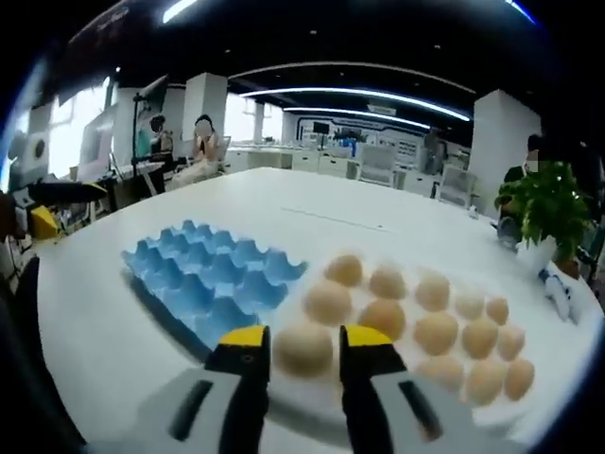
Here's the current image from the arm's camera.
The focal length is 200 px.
Camera-to-surface at (400, 195) range? In inches, please. Just the number.

30.9

Kindly provide the distance between the surface at (400, 195) and the surface at (408, 324). In inches, please. Just the number.

29.9

What distance separates the surface at (276, 366) from the camera? In inches, please. Just the number.

4.4

Measure how far the surface at (276, 366) and the surface at (417, 305) are from each other. In inches, please. Just the number.

5.7

Compared with the surface at (312, 76), is the surface at (438, 279) closer to the camera? Return a boolean.

True

What distance is there between the surface at (383, 283) and the surface at (438, 279)? In inches, please. Just the number.

2.5

